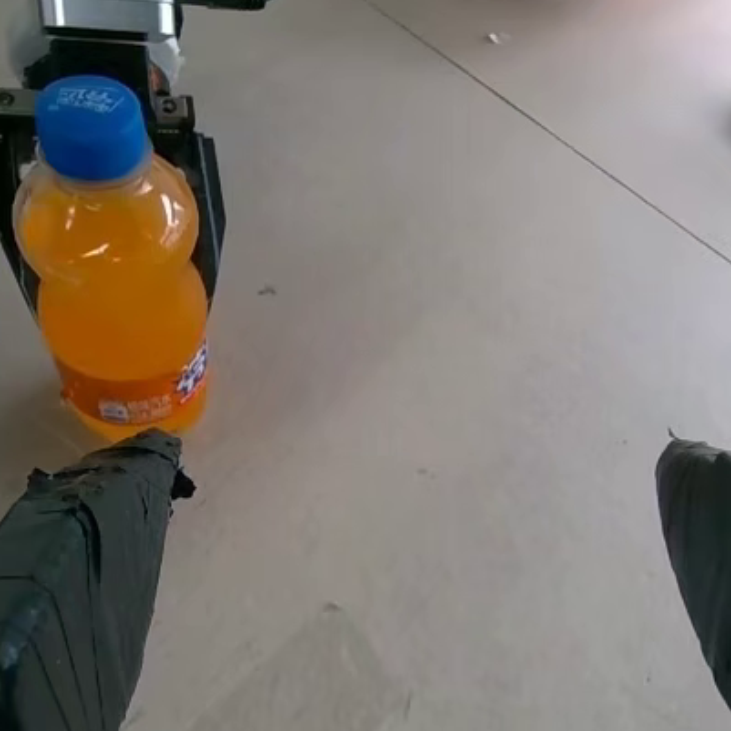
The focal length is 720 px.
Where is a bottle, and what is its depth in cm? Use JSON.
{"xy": [106, 216], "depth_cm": 20.7}
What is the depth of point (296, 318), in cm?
34.8
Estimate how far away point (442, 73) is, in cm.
44.5
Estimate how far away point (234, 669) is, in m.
0.27
